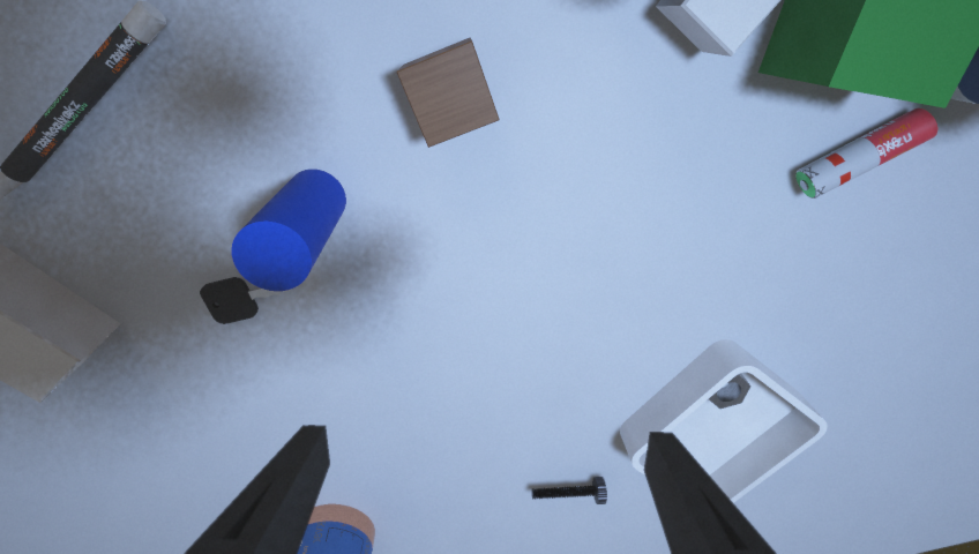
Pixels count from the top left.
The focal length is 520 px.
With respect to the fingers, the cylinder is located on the left.
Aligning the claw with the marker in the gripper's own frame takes 19.2cm left and 5.6cm up.
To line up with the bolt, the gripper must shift right.
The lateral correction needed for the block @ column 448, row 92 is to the left.
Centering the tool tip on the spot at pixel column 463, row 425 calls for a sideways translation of 2.0cm left.
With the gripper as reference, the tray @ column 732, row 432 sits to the right.
